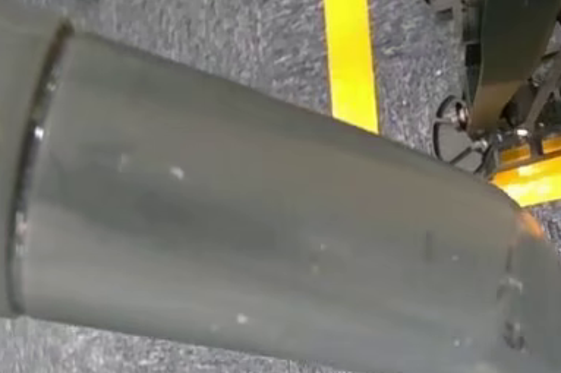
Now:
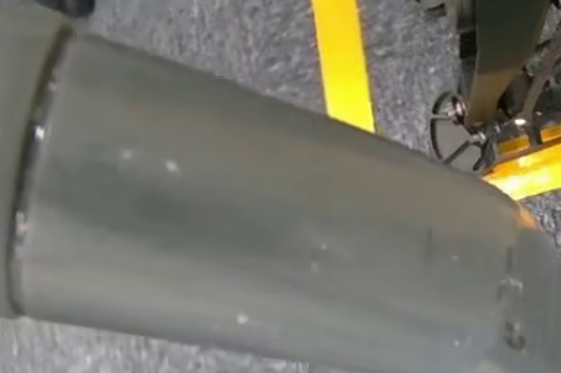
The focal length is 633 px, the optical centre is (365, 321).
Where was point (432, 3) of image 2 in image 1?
[442, 6]
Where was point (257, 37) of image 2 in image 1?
[265, 27]
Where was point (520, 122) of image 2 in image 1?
[523, 132]
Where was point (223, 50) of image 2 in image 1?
[231, 38]
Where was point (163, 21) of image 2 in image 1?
[173, 4]
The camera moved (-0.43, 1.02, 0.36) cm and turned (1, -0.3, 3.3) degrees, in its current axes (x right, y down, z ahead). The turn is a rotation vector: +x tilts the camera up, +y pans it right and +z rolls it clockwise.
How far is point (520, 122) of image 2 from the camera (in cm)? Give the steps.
Same point in image 1: (523, 132)
Lens distortion: small
Without the rotation = (523, 132) rotated by (-1, 0.3, -3.3) degrees = (515, 135)
Disparity in y = 135 - 122 = 13 px
Pixels from centre = 135 - 321 = -186 px
Depth = (focal length * move down - pixels from centre * move ahead) / disparity = (633 * 1.02 - (-186) * 0.36) / 13 = (645.66 - (-66.96)) / 13 = 712.62 / 13 = 54.8 cm
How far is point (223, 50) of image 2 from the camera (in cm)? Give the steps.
Same point in image 1: (231, 38)
Lens distortion: small
Without the rotation = (231, 38) rotated by (-1, 0.3, -3.3) degrees = (220, 59)
Disparity in y = 59 - 50 = 9 px, too small to triangulate
Depth ~ 81.7 cm
